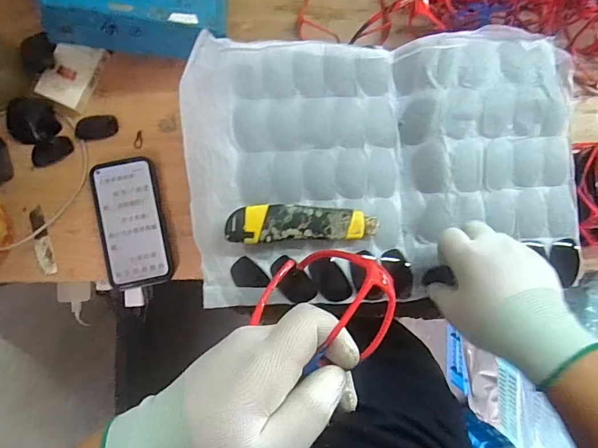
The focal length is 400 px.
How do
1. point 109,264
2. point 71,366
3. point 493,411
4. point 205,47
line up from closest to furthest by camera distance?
point 205,47 < point 109,264 < point 71,366 < point 493,411

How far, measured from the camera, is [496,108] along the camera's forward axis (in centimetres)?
44.3

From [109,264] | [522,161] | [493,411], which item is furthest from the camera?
[493,411]

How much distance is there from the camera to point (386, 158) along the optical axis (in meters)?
0.455

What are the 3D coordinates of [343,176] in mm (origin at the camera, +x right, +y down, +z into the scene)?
(48, -52, 438)

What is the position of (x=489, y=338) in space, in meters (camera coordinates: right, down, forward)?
(0.157, 0.094, 0.331)

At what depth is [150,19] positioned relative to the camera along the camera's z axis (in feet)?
1.446

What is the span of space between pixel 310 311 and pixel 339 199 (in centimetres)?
23.3

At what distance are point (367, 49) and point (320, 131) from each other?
10.7 cm

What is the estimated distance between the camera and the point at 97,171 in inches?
20.46

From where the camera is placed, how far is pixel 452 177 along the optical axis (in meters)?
0.443

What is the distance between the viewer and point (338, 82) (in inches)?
17.39

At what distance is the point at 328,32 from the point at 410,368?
461mm

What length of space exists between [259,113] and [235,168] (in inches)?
2.61

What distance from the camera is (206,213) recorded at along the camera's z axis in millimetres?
419

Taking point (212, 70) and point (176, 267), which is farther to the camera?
point (176, 267)

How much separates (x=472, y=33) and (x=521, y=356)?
342 millimetres

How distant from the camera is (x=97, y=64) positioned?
1.720ft

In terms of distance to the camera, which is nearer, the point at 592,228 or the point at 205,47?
the point at 205,47

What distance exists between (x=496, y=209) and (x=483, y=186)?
31mm

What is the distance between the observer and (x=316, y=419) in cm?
21.0

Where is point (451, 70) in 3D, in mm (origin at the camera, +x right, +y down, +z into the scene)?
(168, -169, 443)

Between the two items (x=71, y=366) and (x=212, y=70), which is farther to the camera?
(x=71, y=366)
